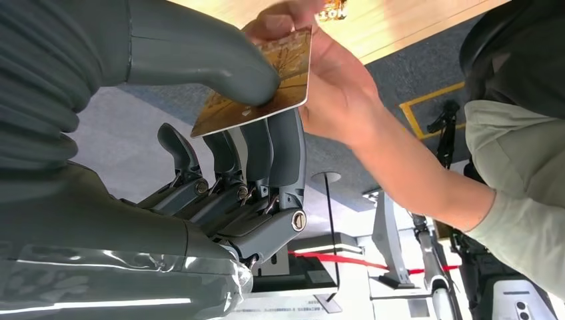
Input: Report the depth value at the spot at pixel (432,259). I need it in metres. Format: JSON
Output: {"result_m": 1.217}
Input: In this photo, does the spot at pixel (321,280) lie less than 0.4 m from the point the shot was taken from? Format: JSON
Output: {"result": false}
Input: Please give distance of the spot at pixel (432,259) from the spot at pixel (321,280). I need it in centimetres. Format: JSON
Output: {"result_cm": 60.3}
